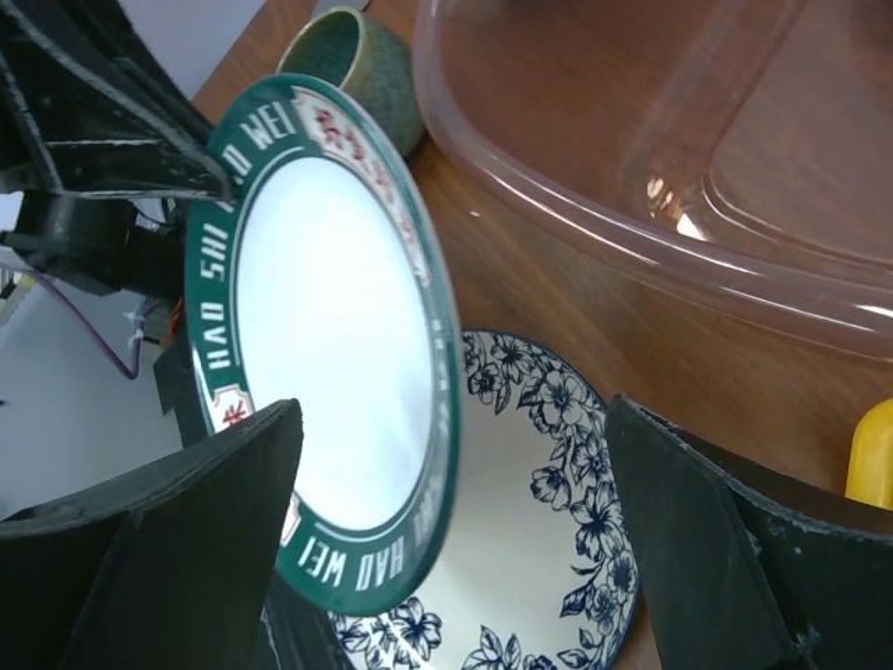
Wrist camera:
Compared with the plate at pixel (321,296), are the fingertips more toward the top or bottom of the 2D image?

bottom

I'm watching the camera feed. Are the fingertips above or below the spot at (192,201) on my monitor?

below

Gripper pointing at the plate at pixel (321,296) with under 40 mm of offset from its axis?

no

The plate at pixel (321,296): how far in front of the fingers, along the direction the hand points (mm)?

71 mm

